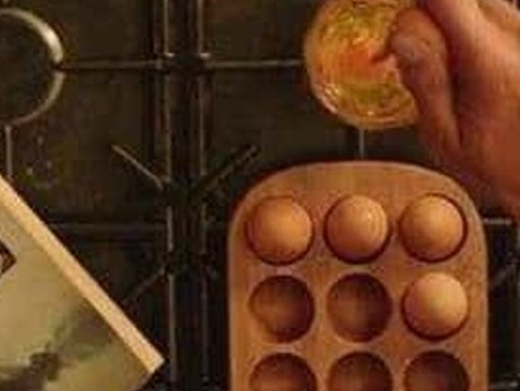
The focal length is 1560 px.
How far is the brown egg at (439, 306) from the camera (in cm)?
111.0
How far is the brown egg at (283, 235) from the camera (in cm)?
111.4
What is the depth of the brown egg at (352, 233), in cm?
111.3
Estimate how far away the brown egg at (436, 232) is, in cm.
111.5
